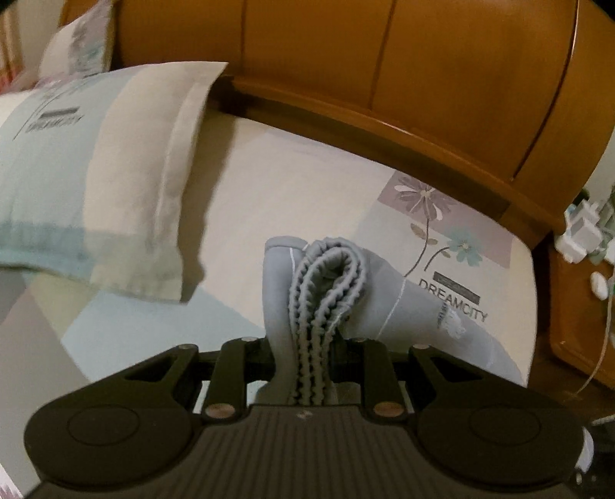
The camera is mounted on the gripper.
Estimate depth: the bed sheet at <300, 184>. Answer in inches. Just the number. 16.1
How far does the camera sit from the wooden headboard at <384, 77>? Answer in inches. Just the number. 14.2
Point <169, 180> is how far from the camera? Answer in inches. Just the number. 11.5
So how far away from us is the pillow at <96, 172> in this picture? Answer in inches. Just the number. 9.9
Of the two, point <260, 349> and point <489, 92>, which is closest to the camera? point <260, 349>
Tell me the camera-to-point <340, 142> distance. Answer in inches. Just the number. 19.0
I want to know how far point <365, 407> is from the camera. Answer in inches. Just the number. 2.5
